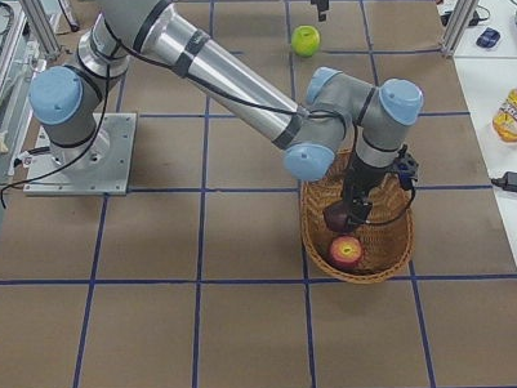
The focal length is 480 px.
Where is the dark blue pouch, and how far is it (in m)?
(490, 38), 1.520 m
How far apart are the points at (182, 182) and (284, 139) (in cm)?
47.2
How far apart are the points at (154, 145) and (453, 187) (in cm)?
76.7
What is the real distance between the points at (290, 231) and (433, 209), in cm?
35.3
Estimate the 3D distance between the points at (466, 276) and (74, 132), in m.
0.94
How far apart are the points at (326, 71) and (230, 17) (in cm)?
77.9
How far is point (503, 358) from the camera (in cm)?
97.2
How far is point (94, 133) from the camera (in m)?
1.13
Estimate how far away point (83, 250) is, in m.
1.10
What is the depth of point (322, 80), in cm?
83.3
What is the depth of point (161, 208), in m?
1.16
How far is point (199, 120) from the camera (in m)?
1.29
